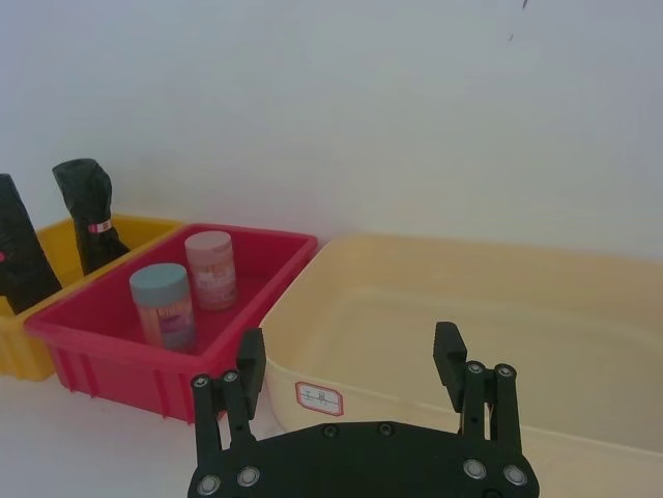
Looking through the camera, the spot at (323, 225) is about 0.492 m away.
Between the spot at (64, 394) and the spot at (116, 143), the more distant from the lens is the spot at (116, 143).
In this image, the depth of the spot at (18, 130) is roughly 0.571 m.
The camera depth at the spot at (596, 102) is 0.364 m.
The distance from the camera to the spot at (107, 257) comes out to 0.480 m.
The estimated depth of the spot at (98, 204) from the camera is 0.456 m.
